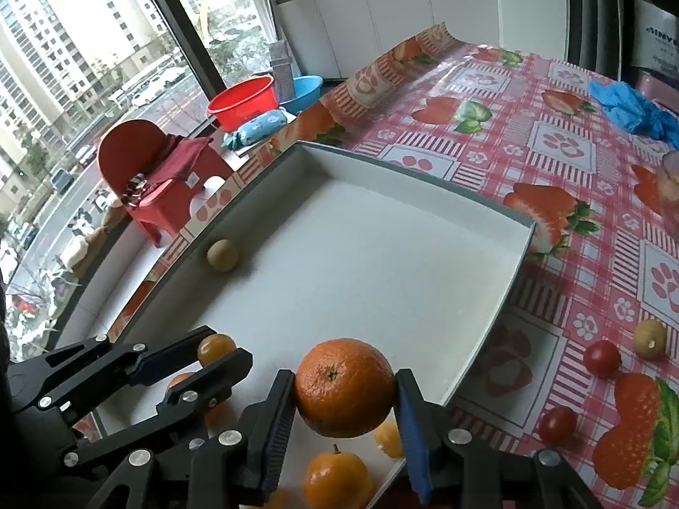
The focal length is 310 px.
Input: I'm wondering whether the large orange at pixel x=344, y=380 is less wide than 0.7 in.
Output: No.
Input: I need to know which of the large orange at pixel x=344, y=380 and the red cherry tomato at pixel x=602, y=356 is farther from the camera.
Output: The red cherry tomato.
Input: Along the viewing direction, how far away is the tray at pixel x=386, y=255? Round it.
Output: 22 cm.
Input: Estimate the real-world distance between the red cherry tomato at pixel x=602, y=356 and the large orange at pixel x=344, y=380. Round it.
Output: 15 cm.
